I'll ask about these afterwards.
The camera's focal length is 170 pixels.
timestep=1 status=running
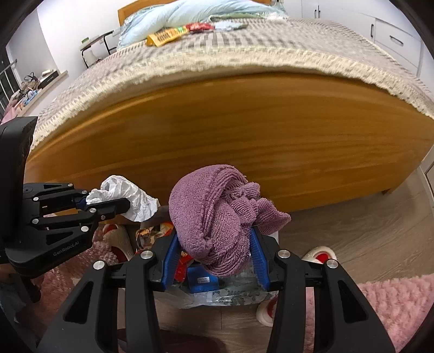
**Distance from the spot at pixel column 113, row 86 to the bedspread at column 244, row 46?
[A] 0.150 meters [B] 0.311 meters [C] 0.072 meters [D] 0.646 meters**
A

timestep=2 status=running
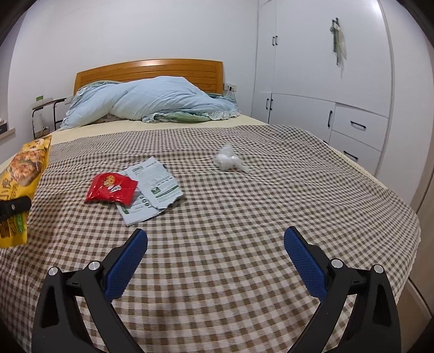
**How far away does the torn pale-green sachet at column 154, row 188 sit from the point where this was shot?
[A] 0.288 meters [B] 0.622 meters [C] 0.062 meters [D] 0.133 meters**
A

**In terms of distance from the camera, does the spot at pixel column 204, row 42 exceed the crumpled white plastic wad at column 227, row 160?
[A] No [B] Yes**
B

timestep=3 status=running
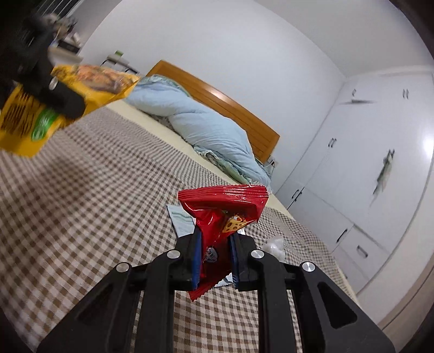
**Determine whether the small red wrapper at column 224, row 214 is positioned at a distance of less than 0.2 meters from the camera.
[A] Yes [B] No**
A

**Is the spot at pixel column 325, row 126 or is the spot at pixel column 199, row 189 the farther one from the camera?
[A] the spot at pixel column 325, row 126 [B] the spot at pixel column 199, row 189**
A

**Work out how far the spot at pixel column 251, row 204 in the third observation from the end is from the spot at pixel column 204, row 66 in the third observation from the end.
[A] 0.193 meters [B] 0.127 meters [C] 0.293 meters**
B

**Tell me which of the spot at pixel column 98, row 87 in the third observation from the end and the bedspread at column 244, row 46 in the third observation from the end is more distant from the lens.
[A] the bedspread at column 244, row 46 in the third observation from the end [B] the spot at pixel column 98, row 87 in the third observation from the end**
B

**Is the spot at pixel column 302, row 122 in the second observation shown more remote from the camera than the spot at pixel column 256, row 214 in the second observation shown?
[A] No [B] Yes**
B

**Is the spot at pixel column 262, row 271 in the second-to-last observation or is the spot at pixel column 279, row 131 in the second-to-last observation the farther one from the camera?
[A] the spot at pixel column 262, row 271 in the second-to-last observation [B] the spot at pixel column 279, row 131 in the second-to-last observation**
B

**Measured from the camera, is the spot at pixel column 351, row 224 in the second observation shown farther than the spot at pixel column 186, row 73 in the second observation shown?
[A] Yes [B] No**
B

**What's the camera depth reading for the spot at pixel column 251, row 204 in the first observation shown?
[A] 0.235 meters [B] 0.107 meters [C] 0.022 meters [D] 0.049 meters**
B

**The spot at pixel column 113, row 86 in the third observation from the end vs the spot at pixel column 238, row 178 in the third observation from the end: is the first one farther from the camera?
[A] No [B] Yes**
B

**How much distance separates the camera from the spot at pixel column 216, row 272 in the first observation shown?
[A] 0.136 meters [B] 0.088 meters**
B

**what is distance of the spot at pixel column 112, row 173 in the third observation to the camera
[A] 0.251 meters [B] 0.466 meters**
A

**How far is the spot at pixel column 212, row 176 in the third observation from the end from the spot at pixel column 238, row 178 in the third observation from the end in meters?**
0.021 meters.

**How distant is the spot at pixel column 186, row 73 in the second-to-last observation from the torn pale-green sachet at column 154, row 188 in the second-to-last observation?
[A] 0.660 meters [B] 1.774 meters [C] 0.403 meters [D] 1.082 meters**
B

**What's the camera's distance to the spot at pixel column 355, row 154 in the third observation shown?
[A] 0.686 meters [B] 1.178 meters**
B

